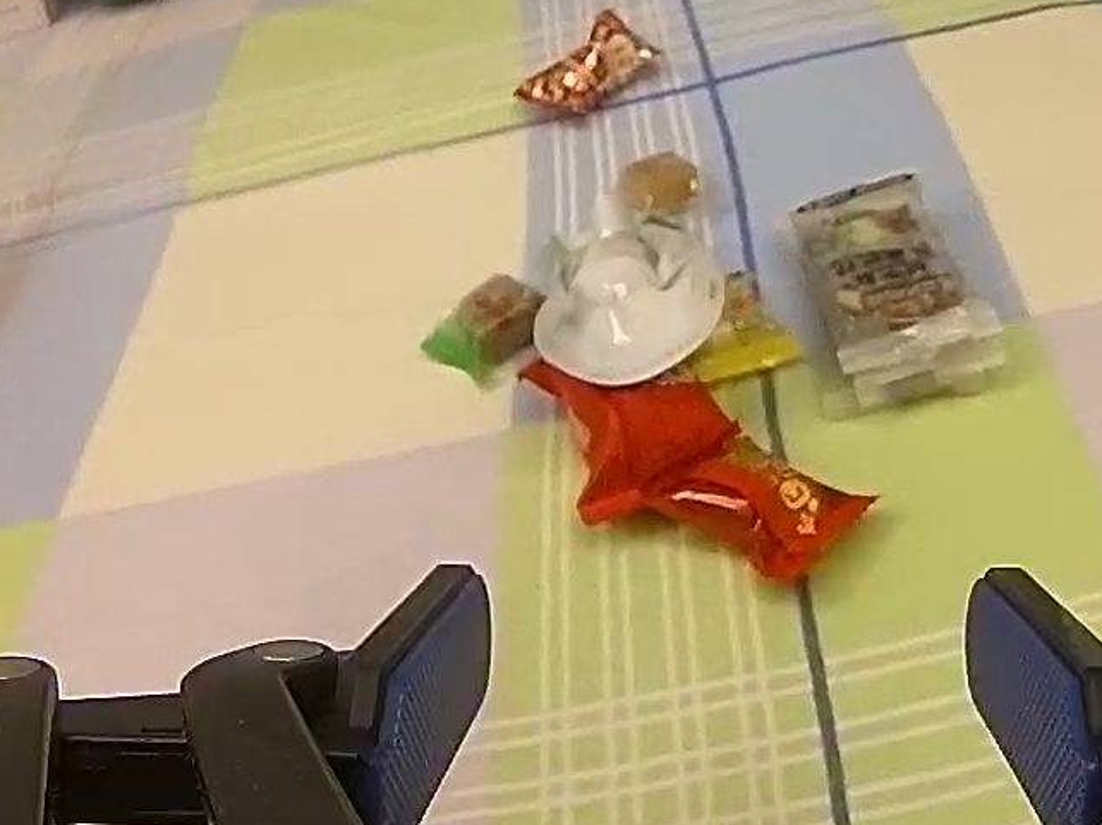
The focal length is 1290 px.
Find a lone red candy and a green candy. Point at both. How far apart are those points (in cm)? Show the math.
Lone red candy: at (584, 67), depth ≈ 48.9 cm
Green candy: at (478, 325), depth ≈ 37.5 cm
Difference across the image ≈ 9.7 cm
Depth difference = 48.9 - 37.5 = 11.4 cm
Total distance = √(difference across the image² + depth difference²) = √(9.7² + 11.4²) = 15.0 cm
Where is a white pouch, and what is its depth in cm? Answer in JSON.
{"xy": [627, 318], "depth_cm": 33.6}
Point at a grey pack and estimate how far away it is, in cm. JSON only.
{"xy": [891, 304], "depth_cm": 33.8}
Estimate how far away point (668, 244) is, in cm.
35.9
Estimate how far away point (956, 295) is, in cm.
33.8
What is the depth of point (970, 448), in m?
0.322
